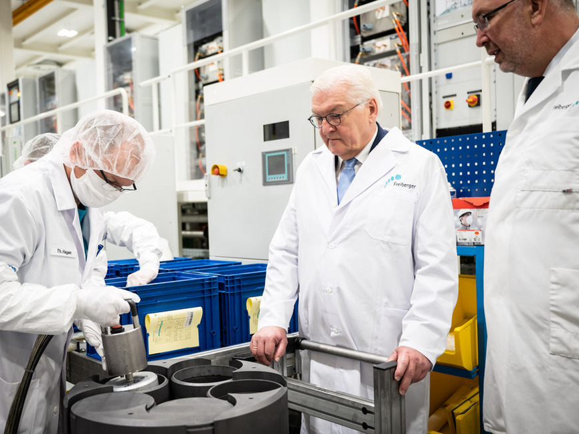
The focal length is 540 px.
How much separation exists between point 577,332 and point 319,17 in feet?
16.0

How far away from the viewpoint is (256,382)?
1.14 metres

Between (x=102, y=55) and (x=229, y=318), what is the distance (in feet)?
19.0

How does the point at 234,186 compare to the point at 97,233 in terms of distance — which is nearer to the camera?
the point at 97,233

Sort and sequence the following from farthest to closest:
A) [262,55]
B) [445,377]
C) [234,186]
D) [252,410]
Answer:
[262,55], [234,186], [445,377], [252,410]

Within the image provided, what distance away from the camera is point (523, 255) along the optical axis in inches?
50.1

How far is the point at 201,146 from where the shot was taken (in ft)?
19.0

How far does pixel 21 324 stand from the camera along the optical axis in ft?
4.15

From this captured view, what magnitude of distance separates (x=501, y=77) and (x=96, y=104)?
20.6 feet

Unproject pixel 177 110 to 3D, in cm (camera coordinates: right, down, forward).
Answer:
(-144, -138, 688)

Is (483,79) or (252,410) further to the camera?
(483,79)

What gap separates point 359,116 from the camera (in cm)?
162

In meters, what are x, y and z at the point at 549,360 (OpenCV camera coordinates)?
(0.60, 0.33, 1.24)

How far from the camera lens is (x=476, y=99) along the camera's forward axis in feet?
14.1

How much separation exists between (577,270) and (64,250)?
1.29 meters

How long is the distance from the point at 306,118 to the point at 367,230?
1.13 meters

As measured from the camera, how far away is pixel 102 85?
22.1 ft

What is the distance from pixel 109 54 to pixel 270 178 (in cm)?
477

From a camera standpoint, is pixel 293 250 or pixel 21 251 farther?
pixel 293 250

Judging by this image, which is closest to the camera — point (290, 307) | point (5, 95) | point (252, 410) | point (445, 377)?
point (252, 410)

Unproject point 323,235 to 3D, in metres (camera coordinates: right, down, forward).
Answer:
(0.10, 0.06, 1.62)

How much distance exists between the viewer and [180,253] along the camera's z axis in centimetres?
447

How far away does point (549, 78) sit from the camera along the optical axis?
1293 mm
